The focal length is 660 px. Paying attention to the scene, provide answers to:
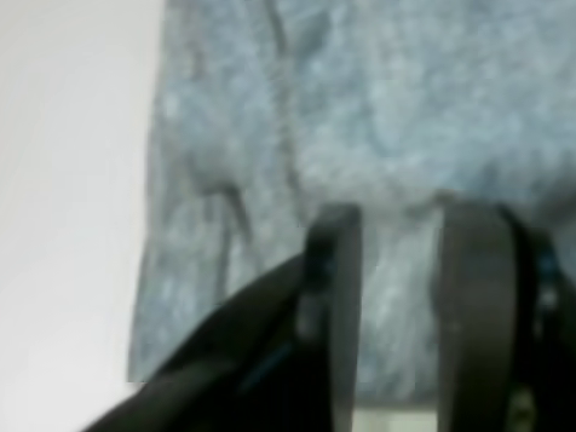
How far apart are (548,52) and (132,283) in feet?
0.414

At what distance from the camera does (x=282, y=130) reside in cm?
17.7

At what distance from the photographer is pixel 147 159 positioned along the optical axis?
0.195 metres

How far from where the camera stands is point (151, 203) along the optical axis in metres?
0.191

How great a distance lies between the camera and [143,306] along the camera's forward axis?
0.185m

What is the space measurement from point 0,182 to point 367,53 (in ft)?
0.354

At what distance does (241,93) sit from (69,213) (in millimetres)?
59

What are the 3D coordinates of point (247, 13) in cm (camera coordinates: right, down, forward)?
(-0.9, -5.3, 18.7)

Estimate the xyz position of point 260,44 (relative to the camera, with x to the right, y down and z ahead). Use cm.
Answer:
(-0.6, -4.5, 18.5)

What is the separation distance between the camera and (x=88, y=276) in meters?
0.194

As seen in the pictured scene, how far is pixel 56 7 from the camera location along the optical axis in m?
0.208

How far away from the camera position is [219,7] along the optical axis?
0.189 meters

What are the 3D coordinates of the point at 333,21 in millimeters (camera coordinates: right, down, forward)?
(13, -52, 183)

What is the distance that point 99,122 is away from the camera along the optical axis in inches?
7.88

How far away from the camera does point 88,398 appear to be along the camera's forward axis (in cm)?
19.0

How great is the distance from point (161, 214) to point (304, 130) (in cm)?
4.5
